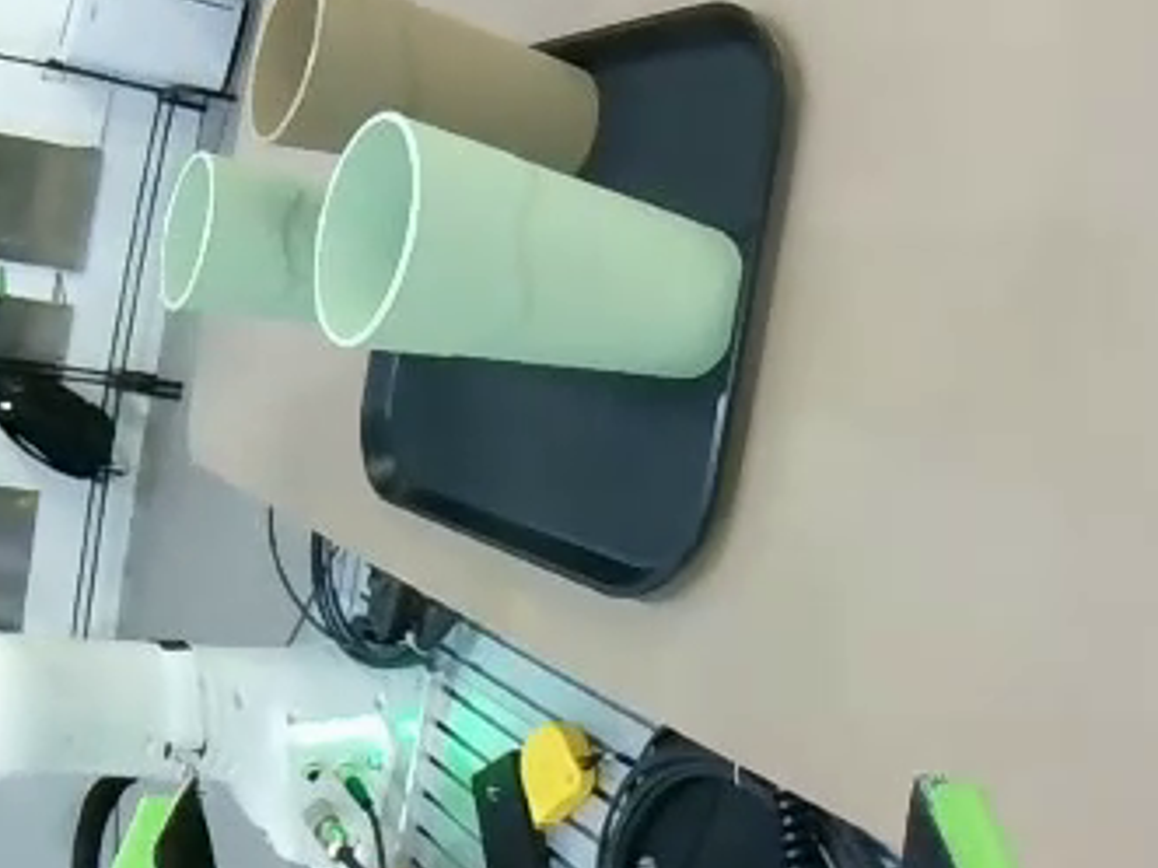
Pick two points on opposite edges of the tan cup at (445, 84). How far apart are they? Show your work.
Physical size ≈ 17.2 cm
Edge pixels: (255, 46), (595, 114)
Size in pixels = √((595 - 255)² + (114 - 46)²) = 347 px
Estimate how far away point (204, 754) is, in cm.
95.9
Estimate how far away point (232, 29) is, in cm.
402.2
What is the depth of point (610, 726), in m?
0.804
